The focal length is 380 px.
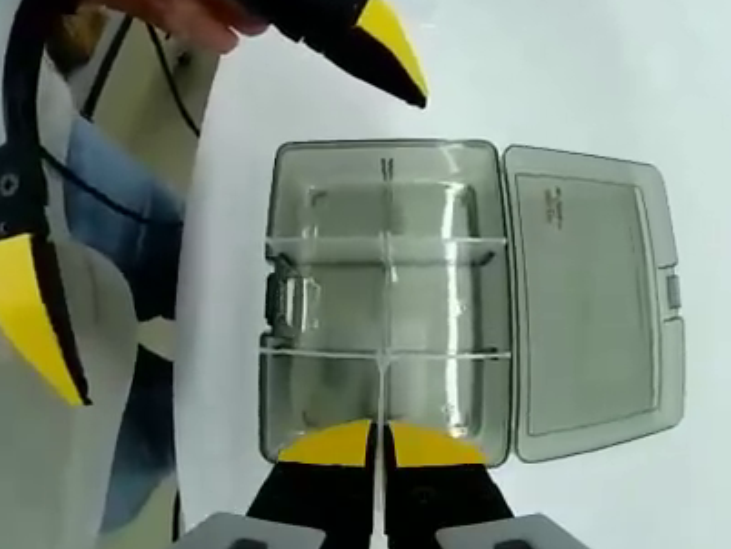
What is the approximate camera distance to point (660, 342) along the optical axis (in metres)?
0.18

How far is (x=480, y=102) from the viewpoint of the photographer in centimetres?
23.9

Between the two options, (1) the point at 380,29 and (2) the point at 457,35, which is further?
(2) the point at 457,35

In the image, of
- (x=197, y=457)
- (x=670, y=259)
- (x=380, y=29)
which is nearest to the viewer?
(x=380, y=29)

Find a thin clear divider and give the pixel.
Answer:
(384, 355)

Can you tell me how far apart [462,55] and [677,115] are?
0.653 ft

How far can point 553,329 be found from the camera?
0.651ft

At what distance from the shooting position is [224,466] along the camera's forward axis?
0.676ft

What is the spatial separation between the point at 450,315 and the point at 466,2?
0.858 feet

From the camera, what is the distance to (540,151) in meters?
0.19

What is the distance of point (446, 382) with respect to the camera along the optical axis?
207 mm

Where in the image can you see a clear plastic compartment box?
(319, 219)

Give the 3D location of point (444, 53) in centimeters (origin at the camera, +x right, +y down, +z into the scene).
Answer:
(6.0, -16.5, 24.9)

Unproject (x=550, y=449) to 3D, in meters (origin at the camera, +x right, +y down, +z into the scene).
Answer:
(0.093, 0.090, 0.164)

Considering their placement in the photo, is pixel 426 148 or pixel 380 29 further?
pixel 426 148

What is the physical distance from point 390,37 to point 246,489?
0.25m

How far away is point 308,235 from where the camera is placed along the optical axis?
229 millimetres

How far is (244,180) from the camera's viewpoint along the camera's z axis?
0.788 ft

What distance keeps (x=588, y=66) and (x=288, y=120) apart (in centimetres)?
24.4
